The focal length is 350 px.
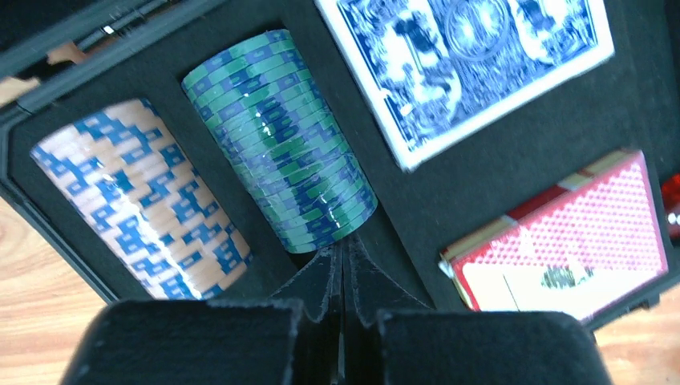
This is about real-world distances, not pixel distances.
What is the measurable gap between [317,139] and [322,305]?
5.6cm

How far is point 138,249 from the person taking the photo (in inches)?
4.28

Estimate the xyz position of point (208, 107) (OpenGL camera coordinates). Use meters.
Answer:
(-0.042, 0.027, -0.107)

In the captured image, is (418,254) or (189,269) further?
(418,254)

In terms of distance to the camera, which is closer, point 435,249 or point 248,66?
point 248,66

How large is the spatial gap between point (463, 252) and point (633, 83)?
0.10 metres

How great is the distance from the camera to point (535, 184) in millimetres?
142

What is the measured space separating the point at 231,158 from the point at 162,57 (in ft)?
0.12

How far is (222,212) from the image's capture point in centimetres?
12.4

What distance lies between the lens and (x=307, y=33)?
0.11 m

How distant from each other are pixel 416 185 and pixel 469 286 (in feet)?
0.16

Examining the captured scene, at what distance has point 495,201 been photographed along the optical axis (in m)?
0.14

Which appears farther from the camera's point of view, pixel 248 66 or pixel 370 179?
pixel 370 179

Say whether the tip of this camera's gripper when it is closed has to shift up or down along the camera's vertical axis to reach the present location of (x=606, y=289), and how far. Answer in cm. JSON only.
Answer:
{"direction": "down", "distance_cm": 2.5}

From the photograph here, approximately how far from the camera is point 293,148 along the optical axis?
10.8cm

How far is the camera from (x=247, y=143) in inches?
4.23

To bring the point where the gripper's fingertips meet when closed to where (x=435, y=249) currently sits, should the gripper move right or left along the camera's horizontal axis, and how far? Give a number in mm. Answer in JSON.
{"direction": "right", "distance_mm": 38}

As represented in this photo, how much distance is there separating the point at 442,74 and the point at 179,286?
0.11 meters

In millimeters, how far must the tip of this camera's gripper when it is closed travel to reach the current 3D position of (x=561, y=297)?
101

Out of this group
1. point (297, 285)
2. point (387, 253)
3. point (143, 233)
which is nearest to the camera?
point (297, 285)

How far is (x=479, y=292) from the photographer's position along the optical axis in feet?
0.47

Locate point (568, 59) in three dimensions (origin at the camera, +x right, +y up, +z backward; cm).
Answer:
(8.0, 4.9, -12.4)

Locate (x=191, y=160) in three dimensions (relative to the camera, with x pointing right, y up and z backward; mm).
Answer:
(-53, 12, -119)

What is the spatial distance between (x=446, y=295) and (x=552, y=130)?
0.08m

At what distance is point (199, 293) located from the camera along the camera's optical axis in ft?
0.38

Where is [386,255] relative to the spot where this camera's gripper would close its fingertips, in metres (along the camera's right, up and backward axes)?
(0.019, -0.009, -0.002)

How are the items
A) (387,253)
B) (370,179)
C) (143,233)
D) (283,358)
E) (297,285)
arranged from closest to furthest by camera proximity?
(283,358)
(297,285)
(143,233)
(370,179)
(387,253)
